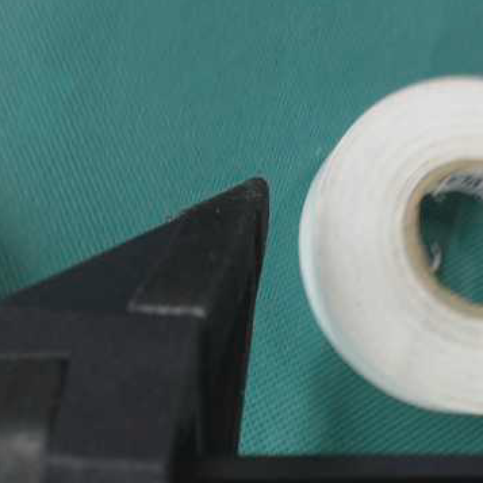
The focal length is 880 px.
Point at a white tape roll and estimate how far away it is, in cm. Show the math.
Location: (479, 137)
Edge pixels: (457, 411), (465, 77)
Apparent span = √((465 - 457)² + (411 - 77)²) = 334 px
Real span ≈ 7.5 cm
Distance = focal length · real span / apparent span = 880 · 7.5 / 334 = 19.8 cm
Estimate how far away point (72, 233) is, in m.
0.202
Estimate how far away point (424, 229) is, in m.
0.213
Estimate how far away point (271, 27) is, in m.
0.224
